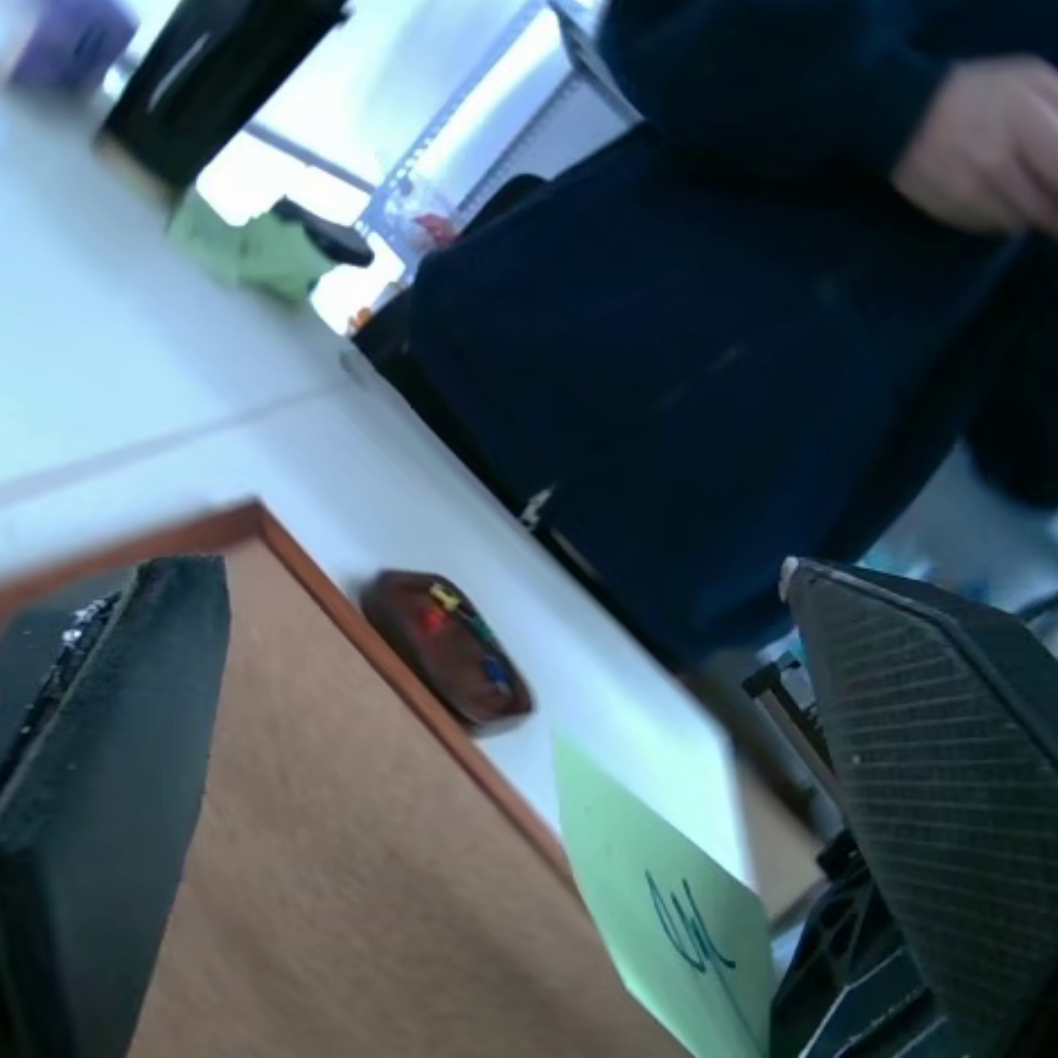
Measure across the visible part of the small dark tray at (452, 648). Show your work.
True span ≈ 9.5 cm
Edge pixels: (383, 570), (515, 719)
Span in the image = √((515 - 383)² + (719 - 570)²) = 199 px
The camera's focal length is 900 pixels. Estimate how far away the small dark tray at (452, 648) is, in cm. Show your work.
Distance from the camera = focal length · true span / span in the image = 900 · 9.5 / 199 = 43.0 cm
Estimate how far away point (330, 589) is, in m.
0.374
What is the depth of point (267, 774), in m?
0.272
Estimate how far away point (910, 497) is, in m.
0.775
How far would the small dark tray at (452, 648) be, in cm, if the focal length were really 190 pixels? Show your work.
Distance from the camera = focal length · true span / span in the image = 190 · 9.5 / 199 = 9.1 cm
